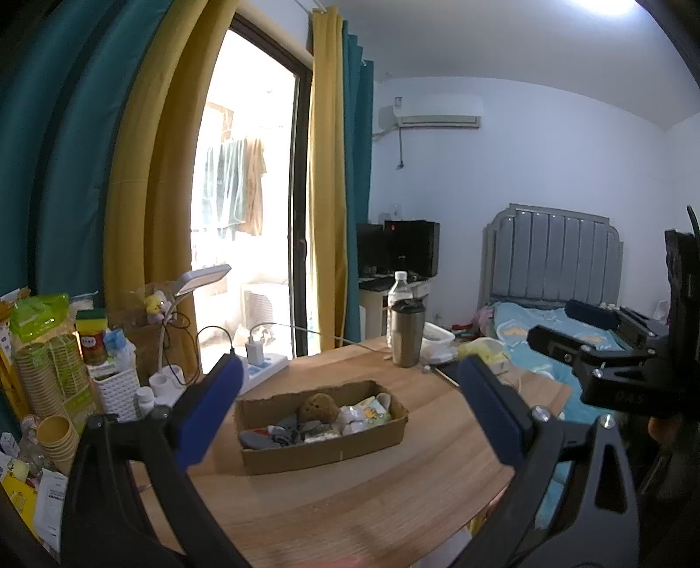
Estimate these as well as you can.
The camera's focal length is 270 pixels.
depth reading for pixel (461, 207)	2170 millimeters
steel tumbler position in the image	(408, 332)
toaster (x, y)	not in view
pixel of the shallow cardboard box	(324, 449)
